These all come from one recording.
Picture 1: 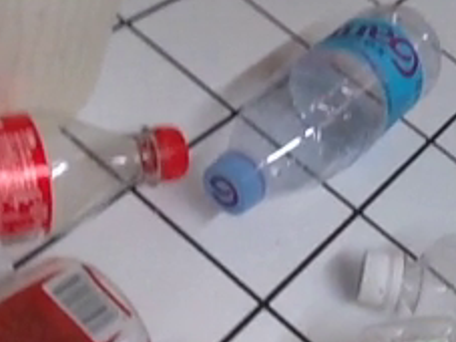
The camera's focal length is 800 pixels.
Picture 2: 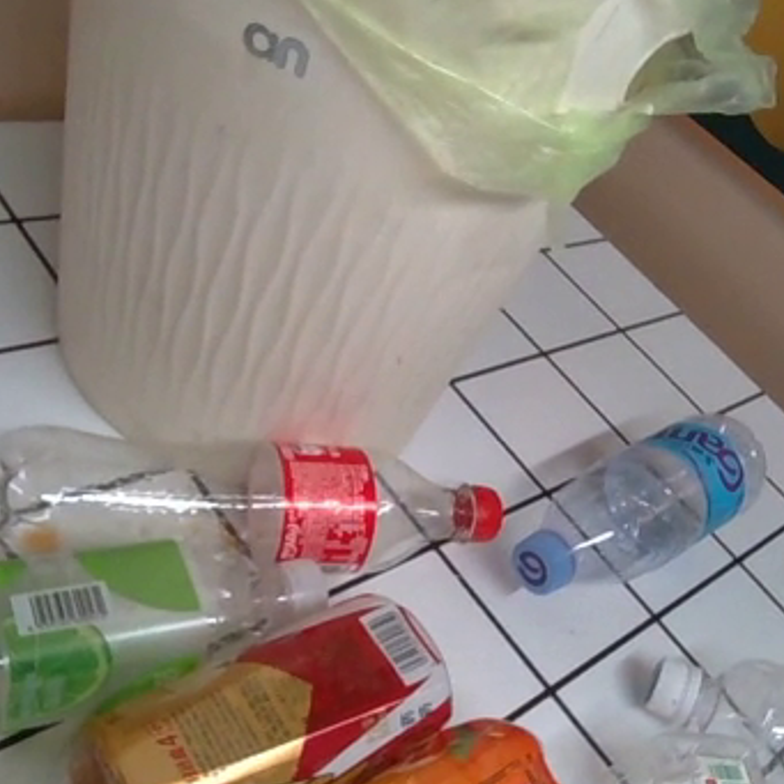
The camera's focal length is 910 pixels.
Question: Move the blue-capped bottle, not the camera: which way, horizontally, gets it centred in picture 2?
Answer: Left

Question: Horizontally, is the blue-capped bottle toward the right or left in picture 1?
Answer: Right

